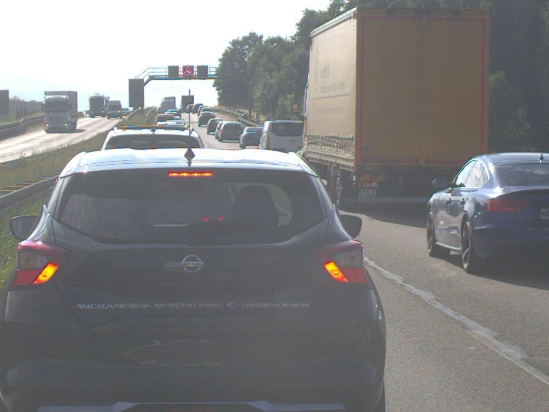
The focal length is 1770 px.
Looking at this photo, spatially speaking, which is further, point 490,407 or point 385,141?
point 385,141

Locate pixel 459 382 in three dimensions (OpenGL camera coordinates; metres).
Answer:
(1.17, -1.11, -11.23)

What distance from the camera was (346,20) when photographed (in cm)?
3887

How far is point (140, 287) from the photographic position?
24.4 ft

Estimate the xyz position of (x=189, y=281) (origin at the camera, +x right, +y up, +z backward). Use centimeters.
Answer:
(-36, -32, -747)

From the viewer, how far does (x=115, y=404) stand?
24.7 ft

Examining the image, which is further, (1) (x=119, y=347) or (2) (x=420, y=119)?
(2) (x=420, y=119)

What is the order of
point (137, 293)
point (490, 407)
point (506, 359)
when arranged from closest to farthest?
point (137, 293), point (490, 407), point (506, 359)

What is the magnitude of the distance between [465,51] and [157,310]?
26692 millimetres

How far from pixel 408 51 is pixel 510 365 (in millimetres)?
21957

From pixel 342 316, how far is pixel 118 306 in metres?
0.97

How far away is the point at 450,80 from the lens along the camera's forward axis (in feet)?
110

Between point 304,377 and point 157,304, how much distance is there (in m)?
0.70

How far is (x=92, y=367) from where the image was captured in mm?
7454

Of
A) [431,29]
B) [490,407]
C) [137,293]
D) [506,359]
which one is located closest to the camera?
[137,293]

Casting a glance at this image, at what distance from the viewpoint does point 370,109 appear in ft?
111

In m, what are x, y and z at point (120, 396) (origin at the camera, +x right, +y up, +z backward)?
(-0.65, -0.79, -7.42)

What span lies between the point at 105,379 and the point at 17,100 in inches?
49.0

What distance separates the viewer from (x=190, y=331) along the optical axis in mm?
7509

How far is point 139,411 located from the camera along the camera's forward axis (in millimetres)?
7423

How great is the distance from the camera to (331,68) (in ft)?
110

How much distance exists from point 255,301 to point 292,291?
181 millimetres
